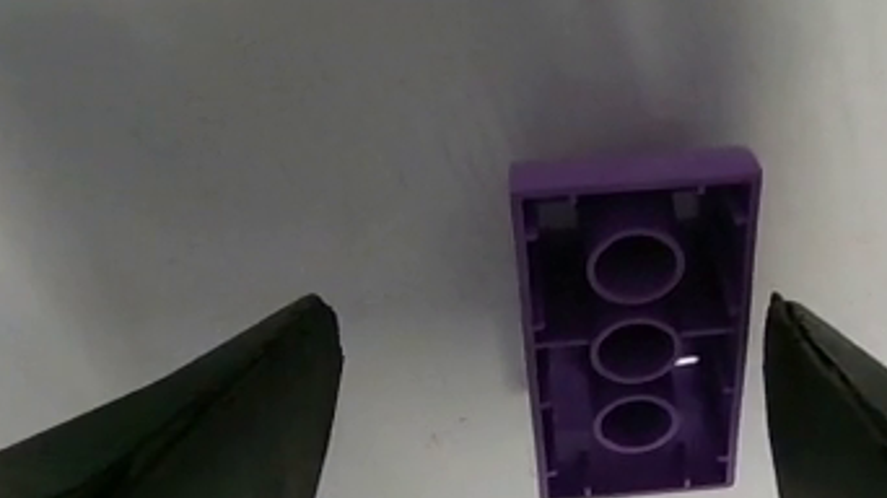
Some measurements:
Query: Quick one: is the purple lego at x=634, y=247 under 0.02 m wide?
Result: no
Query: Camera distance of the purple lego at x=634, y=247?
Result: 0.14 m
